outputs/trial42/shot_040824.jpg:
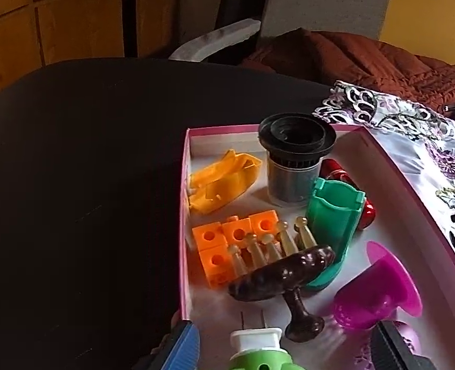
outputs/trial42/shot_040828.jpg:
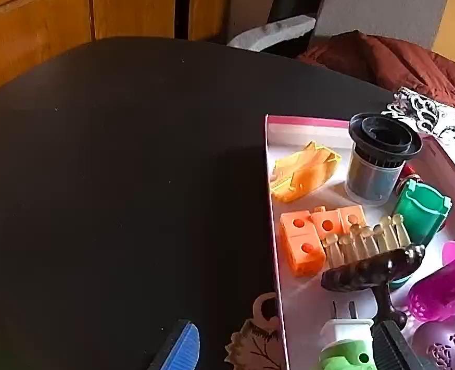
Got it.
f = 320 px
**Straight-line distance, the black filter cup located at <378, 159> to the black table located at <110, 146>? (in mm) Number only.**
259

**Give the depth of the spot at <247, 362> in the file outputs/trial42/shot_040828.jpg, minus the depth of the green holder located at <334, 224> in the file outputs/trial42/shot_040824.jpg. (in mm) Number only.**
-33

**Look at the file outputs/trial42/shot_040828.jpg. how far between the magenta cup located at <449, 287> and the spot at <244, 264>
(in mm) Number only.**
135

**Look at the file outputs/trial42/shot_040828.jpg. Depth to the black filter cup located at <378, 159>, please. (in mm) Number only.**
214

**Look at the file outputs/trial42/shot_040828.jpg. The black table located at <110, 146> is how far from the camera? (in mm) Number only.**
325

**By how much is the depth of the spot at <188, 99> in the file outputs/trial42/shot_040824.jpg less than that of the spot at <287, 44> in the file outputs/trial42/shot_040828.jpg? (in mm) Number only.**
510

